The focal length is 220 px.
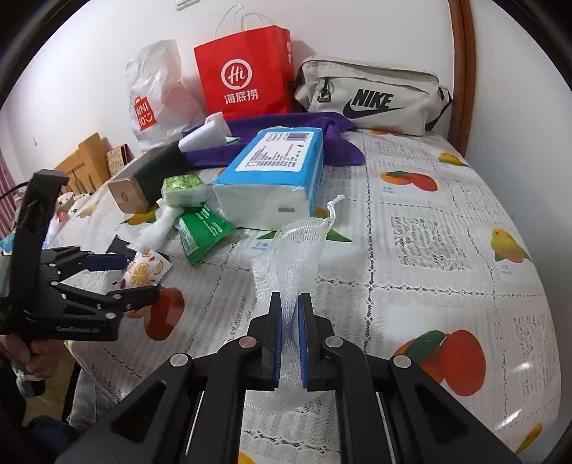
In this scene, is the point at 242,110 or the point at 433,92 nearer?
the point at 433,92

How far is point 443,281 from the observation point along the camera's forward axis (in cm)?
15.5

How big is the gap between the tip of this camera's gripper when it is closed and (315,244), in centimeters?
4.4

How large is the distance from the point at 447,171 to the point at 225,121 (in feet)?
1.524

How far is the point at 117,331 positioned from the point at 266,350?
0.403ft

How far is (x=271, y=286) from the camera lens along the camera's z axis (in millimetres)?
141

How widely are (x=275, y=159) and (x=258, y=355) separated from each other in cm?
18.7

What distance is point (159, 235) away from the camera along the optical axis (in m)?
0.215

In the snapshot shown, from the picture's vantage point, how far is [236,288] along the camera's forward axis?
0.576ft

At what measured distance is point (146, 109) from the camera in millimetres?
424

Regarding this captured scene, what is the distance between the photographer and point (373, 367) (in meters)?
0.065

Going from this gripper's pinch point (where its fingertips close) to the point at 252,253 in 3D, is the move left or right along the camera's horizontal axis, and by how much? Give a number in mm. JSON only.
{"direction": "left", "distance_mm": 35}

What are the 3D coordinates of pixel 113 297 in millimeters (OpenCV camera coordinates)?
(-136, 42, 125)

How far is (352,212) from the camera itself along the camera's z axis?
23.0 cm

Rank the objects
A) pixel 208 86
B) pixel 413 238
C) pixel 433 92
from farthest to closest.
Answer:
pixel 208 86 → pixel 433 92 → pixel 413 238

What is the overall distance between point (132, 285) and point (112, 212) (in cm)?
23.3

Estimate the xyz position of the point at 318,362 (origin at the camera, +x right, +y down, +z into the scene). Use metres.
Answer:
(0.010, 0.042, 0.068)

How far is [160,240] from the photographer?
0.213 metres

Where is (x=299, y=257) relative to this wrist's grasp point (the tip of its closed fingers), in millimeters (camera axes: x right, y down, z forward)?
(5, -27, 18)

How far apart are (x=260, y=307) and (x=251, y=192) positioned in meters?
0.103

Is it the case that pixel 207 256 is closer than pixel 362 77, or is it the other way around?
pixel 207 256

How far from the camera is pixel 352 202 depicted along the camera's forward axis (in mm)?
242

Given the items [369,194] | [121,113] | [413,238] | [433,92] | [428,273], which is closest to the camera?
[428,273]

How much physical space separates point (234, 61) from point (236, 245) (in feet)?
1.621

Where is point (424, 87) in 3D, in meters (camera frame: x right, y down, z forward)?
(0.313, -0.364, 0.347)

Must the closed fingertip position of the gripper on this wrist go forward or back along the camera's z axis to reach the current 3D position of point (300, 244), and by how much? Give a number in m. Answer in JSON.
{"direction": "forward", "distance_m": 0.020}

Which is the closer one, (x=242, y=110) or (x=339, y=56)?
(x=339, y=56)
